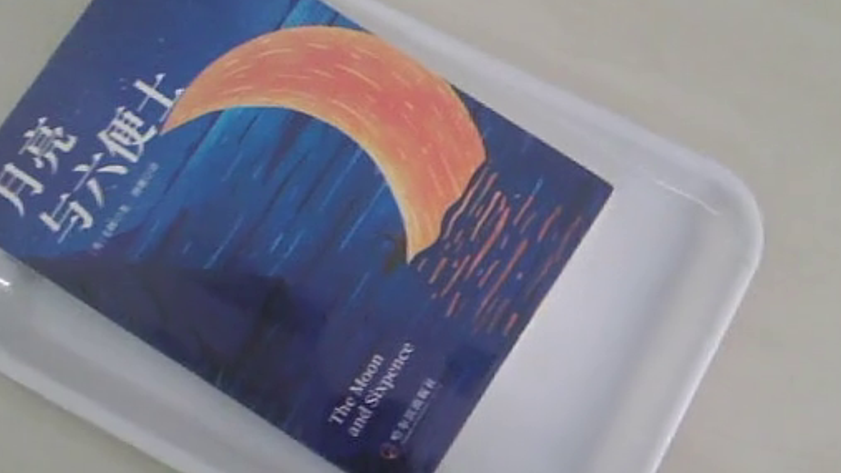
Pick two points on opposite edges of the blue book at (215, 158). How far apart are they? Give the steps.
Real size ~ 20.1 cm
Edges: (54, 54), (510, 349)
Apparent size = sqrt((510 - 54)**2 + (349 - 54)**2) = 543 px
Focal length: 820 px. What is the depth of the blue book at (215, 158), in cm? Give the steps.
Distance from the camera = focal length * real size / apparent size = 820 * 20.1 / 543 = 30.4 cm
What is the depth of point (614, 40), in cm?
33.0
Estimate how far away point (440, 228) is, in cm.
30.1
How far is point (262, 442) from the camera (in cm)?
30.9
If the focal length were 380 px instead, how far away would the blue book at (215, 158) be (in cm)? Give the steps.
Distance from the camera = focal length * real size / apparent size = 380 * 20.1 / 543 = 14.1 cm
